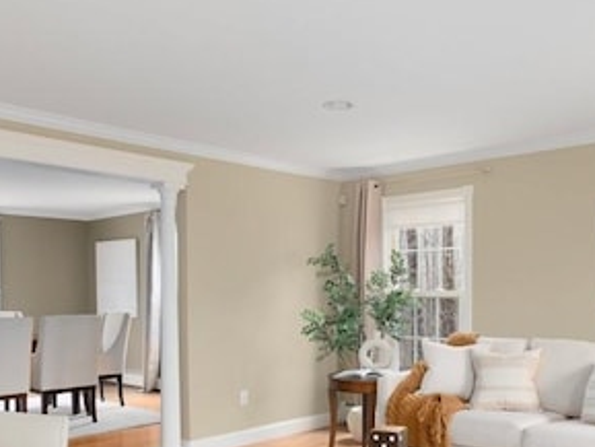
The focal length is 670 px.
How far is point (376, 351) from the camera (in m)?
5.340
